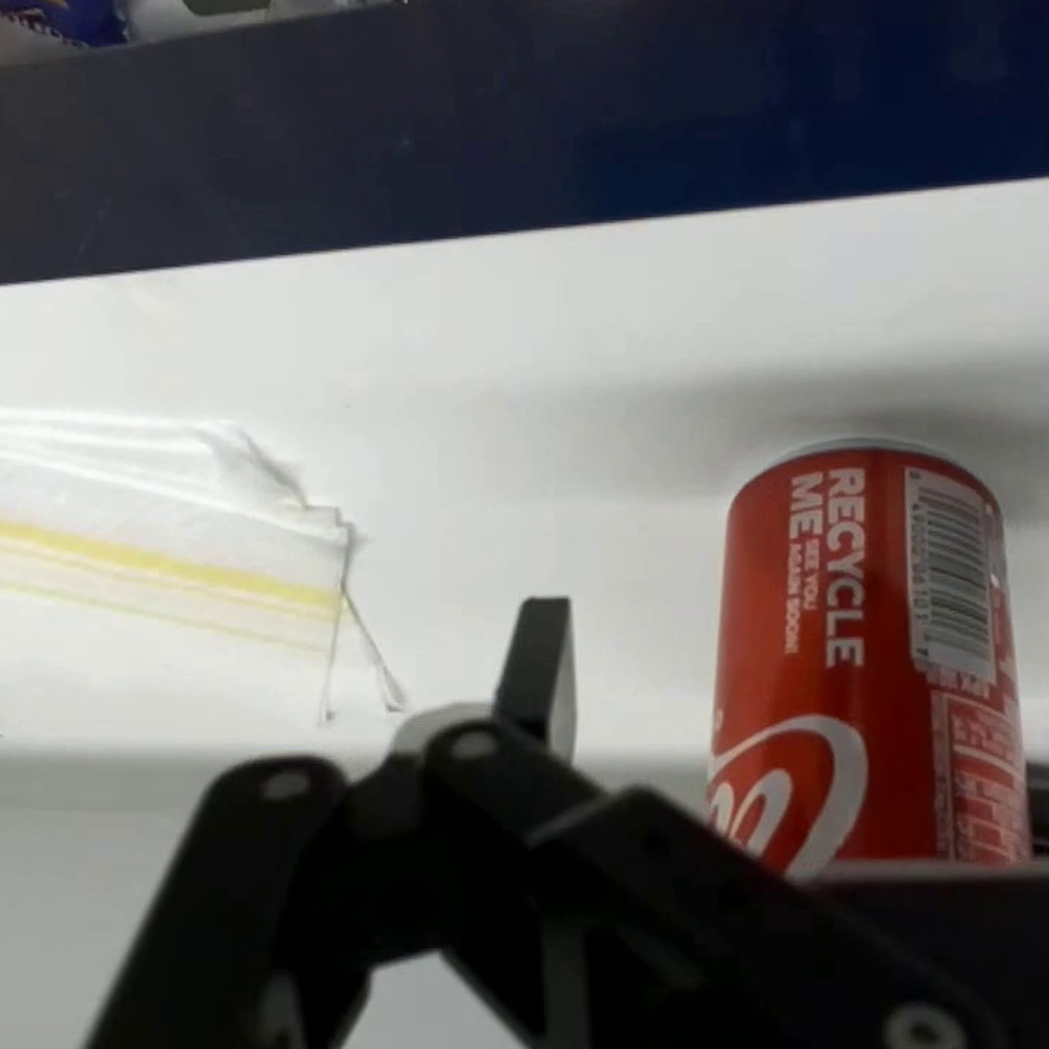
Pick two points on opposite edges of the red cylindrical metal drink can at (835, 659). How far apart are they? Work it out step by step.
Actual span ≈ 5.3 cm
Edge pixels: (717, 664), (1013, 652)
Span in the image = √((1013 - 717)² + (664 - 652)²) = 296 px
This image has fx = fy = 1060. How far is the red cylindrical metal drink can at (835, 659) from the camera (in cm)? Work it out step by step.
Depth = focal length · actual span / span in the image = 1060 · 5.3 / 296 = 19.0 cm
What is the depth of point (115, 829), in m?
0.489
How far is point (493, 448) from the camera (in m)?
0.221
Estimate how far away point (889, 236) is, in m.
0.163
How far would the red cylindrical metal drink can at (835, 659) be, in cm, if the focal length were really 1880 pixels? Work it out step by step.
Depth = focal length · actual span / span in the image = 1880 · 5.3 / 296 = 33.7 cm
